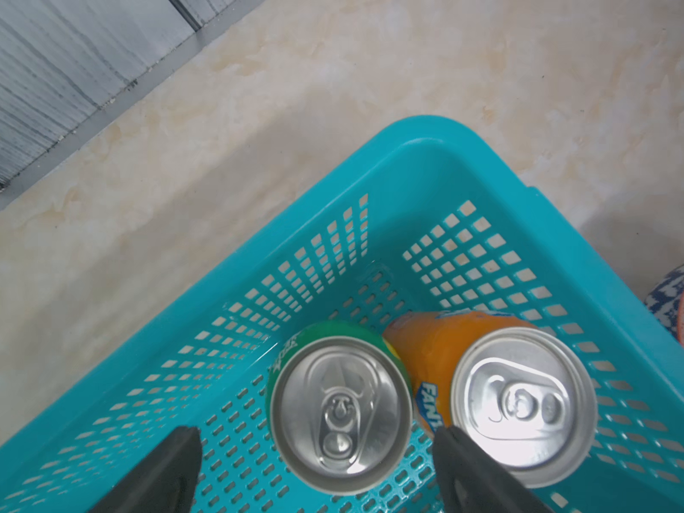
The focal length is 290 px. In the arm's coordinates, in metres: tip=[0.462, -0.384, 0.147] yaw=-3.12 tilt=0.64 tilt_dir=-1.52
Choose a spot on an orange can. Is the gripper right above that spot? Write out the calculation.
Orange can: pixel (523, 405)
Where the gripper would land: (308, 422)
Gap right in the image ≈ 0.078 m
Gap up in the image ≈ 0.006 m
Image right, in the arm's axes = (cos(yaw), sin(yaw)) = (cos(-3.12), sin(-3.12)) = (-1.000, -0.022)
Image up, in the arm's axes = (-sin(yaw), cos(yaw)) = (0.022, -1.000)
Move = gap right * image right + gap up * image up = 0.078 * (-1.000, -0.022) + 0.006 * (0.022, -1.000) = (-0.078, -0.008) m
New position = tip + move = (0.462, -0.384) + (-0.078, -0.008) = (0.384, -0.392) m
Length of the move = sqrt((-0.078)^2 + (-0.008)^2) = 0.078 m
Lined up (within 0.02 m)? 0.078 >= 0.02, so no
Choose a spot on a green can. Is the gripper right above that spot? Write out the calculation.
Green can: pixel (341, 413)
Where the gripper would land: (308, 422)
Gap right in the image ≈ 0.013 m
Gap up in the image ≈ 0.003 m
Image right, in the arm's axes = (cos(yaw), sin(yaw)) = (cos(-3.12), sin(-3.12)) = (-1.000, -0.022)
Image up, in the arm's axes = (-sin(yaw), cos(yaw)) = (0.022, -1.000)
Move = gap right * image right + gap up * image up = 0.013 * (-1.000, -0.022) + 0.003 * (0.022, -1.000) = (-0.013, -0.003) m
New position = tip + move = (0.462, -0.384) + (-0.013, -0.003) = (0.449, -0.387) m
Length of the move = sqrt((-0.013)^2 + (-0.003)^2) = 0.013 m
Lined up (within 0.02 m)? 0.013 < 0.02, so yes
